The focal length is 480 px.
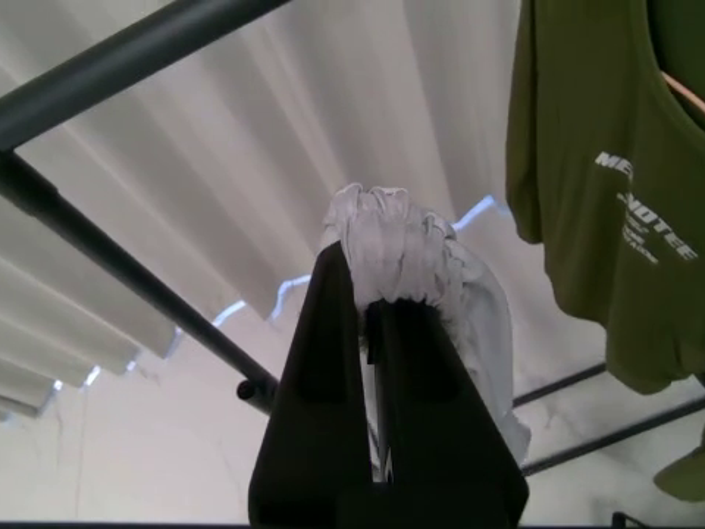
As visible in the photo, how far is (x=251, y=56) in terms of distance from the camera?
892 millimetres

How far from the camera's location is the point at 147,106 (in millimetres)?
912

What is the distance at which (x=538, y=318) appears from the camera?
1257 mm

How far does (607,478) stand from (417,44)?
3.251ft

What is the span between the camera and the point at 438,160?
125.2 cm

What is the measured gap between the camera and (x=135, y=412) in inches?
57.98

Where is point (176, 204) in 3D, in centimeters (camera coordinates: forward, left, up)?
(110.4, 41.7, 14.2)

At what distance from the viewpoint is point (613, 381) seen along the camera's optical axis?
1.125 m

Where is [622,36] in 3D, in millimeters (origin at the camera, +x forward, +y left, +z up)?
(381, -209, 178)

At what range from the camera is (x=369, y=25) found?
90.8cm

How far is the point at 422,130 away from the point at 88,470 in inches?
55.50

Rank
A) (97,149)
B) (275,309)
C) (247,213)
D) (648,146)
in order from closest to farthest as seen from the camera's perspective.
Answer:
1. (648,146)
2. (97,149)
3. (247,213)
4. (275,309)

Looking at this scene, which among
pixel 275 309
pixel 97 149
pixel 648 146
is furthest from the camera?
pixel 275 309

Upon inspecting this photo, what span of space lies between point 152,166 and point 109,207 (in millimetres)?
162

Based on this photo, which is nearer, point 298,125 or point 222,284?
point 298,125

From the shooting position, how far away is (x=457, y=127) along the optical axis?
3.894 feet

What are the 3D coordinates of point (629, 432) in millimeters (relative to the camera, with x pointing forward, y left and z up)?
(1062, -598, -365)

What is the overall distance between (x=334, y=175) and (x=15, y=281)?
85.8cm

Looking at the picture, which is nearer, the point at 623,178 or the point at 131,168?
the point at 623,178

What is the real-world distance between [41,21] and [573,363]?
129.6cm

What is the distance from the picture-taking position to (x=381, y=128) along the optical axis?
1.121m

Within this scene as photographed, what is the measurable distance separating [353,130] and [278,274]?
1.850 ft

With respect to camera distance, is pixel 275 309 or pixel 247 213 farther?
pixel 275 309
